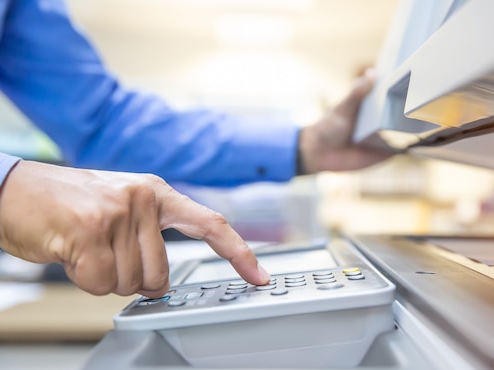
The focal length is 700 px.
What is the distance between the keypad located at (254,291) and the copier display area located at (270,312), measured point to point? Report lengths in cm. Just the number.
3.6

How far away does the copier display area sit from the point where this was shot? Report lengths in cm. Just the number.
47.6

How much distance separates the camera from the keypad? Report lengths in cm. Just the number.
50.8

Depth ordering question: pixel (75,187) in front of pixel (392,124) relative to the camera?
Yes.

Does pixel (89,246) lie beyond 110 centimetres of the camera?
No.

